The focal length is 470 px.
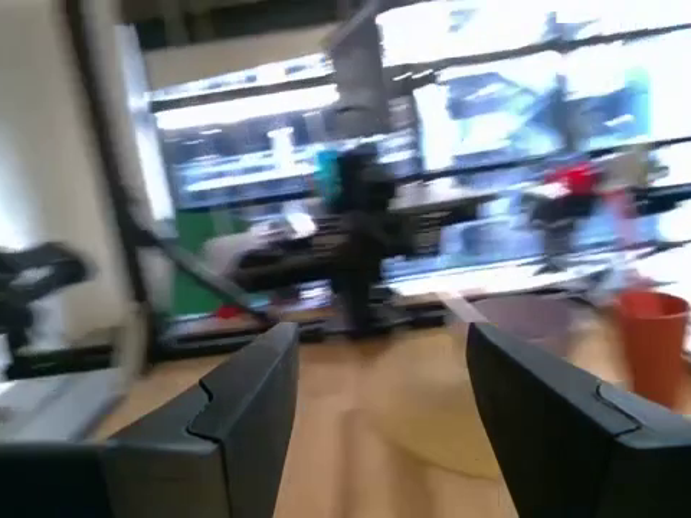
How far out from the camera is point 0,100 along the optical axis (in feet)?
7.386

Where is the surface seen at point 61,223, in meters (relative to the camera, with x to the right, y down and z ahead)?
(-1.594, -0.197, 2.609)

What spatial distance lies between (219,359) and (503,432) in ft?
2.377

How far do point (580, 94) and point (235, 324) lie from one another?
3318 mm

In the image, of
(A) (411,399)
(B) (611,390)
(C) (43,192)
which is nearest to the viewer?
(B) (611,390)

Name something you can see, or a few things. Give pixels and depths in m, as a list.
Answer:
- cup (657, 338): 0.438 m

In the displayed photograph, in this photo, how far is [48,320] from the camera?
2.755 feet

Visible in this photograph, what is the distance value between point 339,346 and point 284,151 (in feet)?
9.706

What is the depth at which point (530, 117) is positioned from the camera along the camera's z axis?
10.897 feet

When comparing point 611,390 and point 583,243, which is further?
point 583,243

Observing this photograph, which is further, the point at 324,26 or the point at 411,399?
the point at 324,26

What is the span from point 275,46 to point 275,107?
0.414 meters

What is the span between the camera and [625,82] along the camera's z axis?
10.703 feet

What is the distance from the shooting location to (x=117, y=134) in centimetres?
70.2

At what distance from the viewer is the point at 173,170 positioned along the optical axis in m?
3.559

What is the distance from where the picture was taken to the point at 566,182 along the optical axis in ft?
7.440

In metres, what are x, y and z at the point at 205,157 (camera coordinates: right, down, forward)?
(-1.059, -0.765, 3.535)

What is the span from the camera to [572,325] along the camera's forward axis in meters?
0.541
